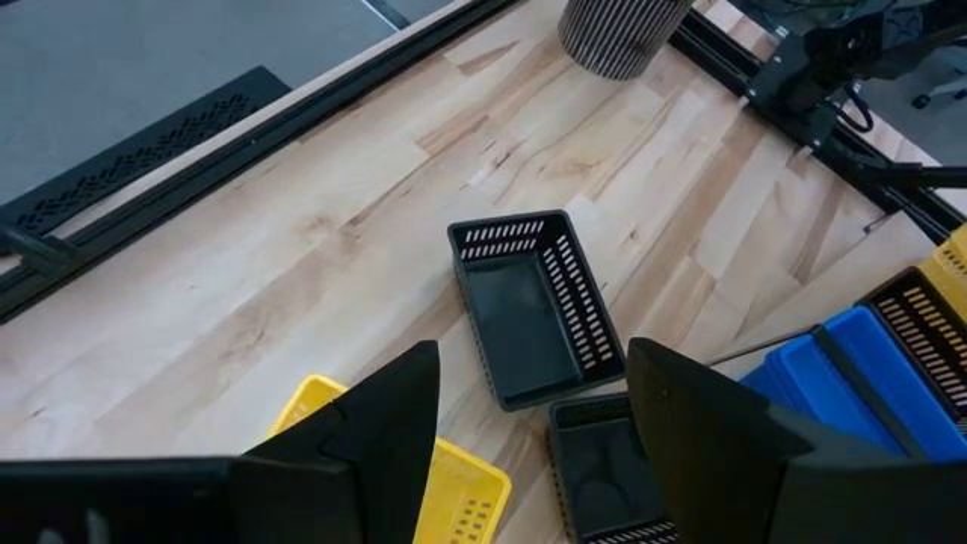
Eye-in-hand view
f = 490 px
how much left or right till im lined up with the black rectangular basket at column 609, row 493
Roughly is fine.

right by 3 in

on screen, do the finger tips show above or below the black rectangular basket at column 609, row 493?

above

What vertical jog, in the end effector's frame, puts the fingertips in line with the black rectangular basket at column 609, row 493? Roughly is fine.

down by 10 in

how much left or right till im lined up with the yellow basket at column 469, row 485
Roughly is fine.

left by 1 in

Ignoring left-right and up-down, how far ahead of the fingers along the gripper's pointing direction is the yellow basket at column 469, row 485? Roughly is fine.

~7 in

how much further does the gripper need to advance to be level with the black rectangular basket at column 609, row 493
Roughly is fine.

~8 in

